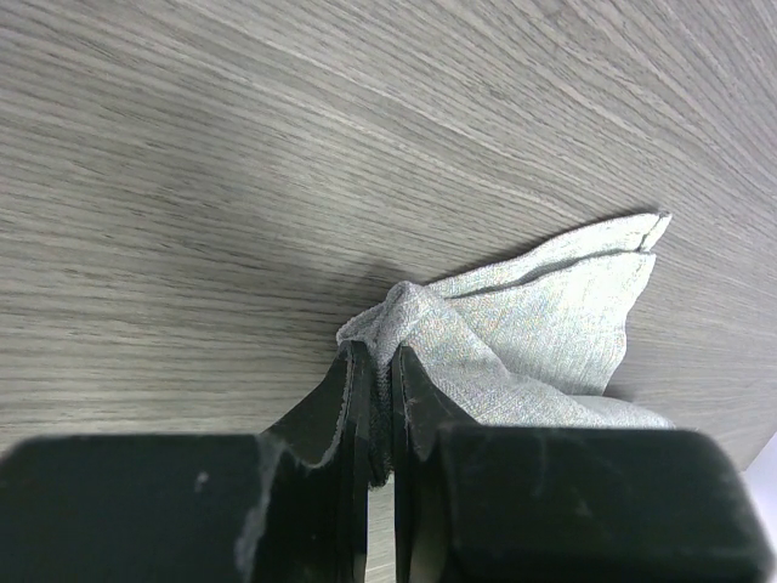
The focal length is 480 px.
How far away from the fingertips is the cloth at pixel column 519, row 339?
~7.7 cm.
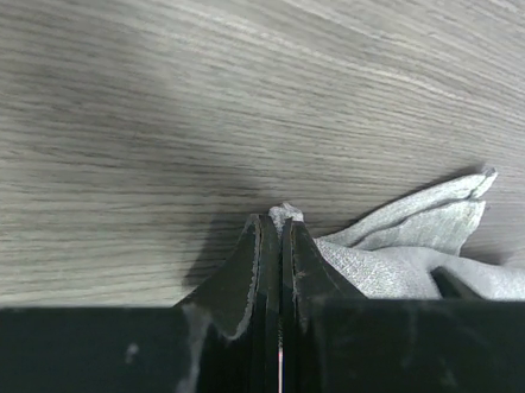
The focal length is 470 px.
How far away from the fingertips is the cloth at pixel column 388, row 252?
~7.1 cm.
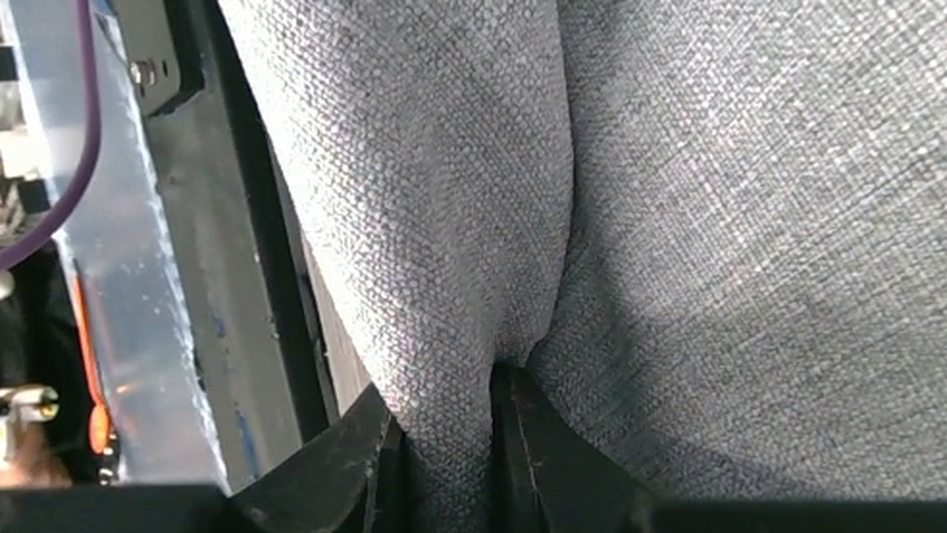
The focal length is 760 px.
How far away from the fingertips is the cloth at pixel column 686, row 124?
~6.8 cm.
